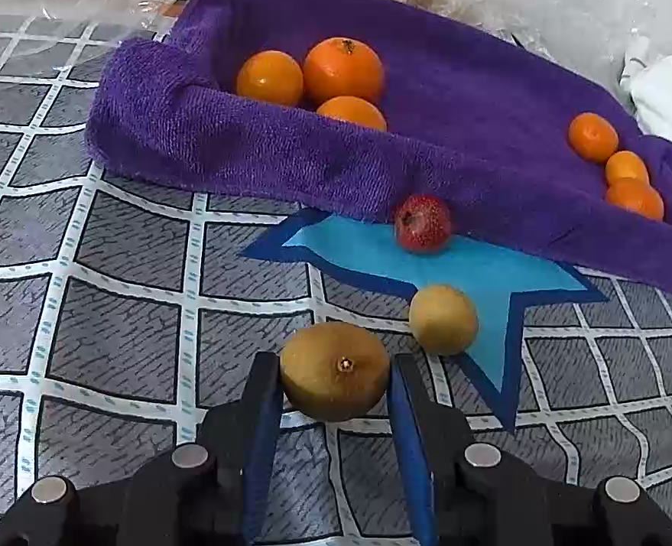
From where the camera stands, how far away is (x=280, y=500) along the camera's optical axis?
11.1 centimetres

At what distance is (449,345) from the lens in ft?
0.499

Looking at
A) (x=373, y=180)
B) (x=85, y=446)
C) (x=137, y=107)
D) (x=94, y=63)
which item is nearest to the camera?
(x=85, y=446)

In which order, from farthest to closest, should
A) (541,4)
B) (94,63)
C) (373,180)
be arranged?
1. (541,4)
2. (94,63)
3. (373,180)

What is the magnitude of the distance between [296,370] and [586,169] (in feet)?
0.914

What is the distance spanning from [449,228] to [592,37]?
0.401m

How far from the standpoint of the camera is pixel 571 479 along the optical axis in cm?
13.9

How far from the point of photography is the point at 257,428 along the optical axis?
0.089 m

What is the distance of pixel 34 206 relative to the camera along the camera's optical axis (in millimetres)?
143

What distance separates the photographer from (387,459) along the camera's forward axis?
12.8cm

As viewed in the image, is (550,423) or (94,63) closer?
(550,423)

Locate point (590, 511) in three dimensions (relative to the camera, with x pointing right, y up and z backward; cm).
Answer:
(4.4, -4.2, -6.6)

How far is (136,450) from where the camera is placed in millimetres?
107

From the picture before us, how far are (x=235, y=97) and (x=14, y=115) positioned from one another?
0.371 ft

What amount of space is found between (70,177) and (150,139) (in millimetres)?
34

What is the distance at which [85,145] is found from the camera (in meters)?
0.153

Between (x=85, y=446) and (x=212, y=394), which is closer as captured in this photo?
(x=85, y=446)

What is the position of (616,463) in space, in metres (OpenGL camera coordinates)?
(0.107, -0.074, -0.147)

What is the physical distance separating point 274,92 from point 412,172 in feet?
0.233

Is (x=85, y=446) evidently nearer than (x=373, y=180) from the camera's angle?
Yes

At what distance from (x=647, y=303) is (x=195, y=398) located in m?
0.237

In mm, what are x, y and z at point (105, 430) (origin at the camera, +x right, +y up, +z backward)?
(-59, -42, -107)

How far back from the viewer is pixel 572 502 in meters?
0.068
